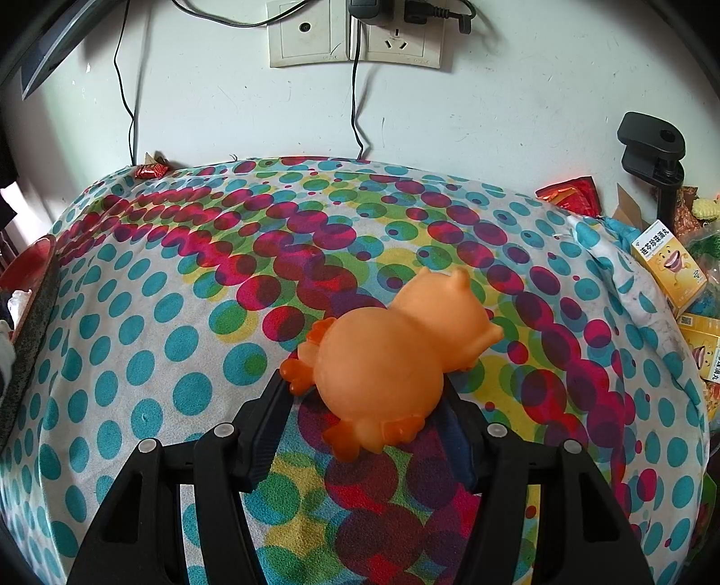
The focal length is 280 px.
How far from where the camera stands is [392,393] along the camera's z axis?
83 mm

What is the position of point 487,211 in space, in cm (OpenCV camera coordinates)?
(11.7, -8.6, 22.3)

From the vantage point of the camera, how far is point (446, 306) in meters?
0.098

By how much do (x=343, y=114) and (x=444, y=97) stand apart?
0.346 ft

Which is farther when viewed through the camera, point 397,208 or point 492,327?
point 397,208

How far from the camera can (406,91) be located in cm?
20.7

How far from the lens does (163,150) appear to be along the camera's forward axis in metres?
0.287

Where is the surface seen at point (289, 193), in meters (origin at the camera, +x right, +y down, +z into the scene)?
(-0.064, -0.103, 0.234)

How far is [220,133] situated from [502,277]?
0.351 meters

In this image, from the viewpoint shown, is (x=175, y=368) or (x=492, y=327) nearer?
(x=492, y=327)

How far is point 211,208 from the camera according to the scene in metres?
0.226

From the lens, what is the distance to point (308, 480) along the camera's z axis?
0.322ft

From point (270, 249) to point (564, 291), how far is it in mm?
219

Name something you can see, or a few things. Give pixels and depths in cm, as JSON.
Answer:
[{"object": "red candy wrapper", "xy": [150, 169], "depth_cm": 28.6}]

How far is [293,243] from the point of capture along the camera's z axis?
189 mm

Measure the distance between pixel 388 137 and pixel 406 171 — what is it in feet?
0.139

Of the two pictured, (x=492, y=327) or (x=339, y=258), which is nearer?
(x=492, y=327)

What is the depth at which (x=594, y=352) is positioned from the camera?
0.130 meters
